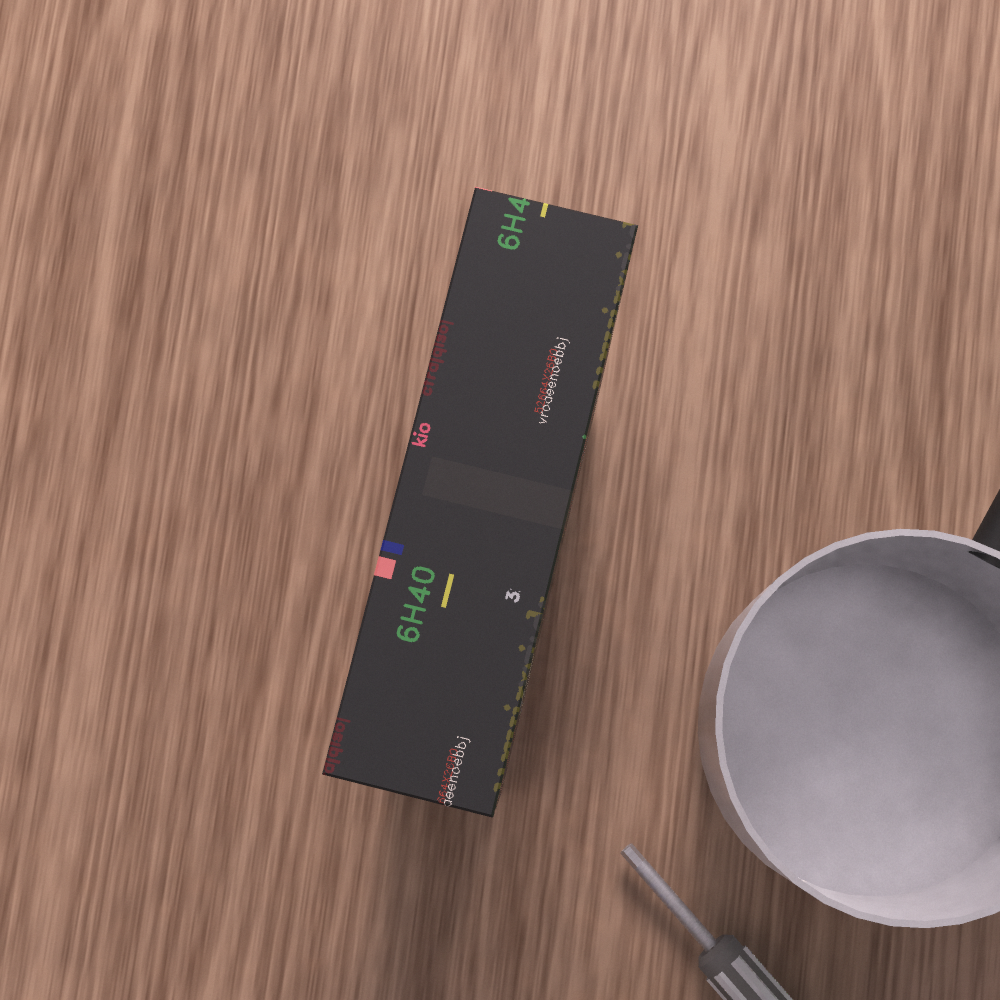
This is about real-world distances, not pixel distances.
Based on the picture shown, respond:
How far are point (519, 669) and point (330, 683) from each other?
1.042ft

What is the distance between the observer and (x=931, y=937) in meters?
0.81

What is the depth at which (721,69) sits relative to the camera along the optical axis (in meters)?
0.87

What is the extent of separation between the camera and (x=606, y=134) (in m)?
0.87

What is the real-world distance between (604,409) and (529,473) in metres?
0.32

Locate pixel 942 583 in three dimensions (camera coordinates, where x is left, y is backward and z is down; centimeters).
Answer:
(-21.6, -82.9, 4.1)

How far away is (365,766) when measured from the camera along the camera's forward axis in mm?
522

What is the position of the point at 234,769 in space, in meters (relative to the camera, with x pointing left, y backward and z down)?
(0.129, -0.823, 0.131)

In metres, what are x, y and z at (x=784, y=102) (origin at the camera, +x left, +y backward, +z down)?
(-0.146, -0.870, -0.204)

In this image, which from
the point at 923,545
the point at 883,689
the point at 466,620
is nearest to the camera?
the point at 466,620

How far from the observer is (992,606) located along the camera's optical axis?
2.646ft

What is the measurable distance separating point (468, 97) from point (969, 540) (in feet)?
1.12

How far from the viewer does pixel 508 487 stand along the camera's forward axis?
1.752 feet

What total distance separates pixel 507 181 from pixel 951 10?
0.25 metres

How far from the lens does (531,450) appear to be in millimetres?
536

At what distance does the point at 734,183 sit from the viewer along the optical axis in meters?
0.86

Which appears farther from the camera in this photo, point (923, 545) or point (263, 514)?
point (263, 514)

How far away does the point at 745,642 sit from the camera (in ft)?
2.71

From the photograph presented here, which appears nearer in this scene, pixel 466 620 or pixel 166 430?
pixel 466 620

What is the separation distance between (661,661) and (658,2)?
340 mm

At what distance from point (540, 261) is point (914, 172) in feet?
1.27

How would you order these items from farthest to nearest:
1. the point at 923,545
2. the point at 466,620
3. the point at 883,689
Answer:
the point at 883,689, the point at 923,545, the point at 466,620

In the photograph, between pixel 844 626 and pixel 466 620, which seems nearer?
pixel 466 620
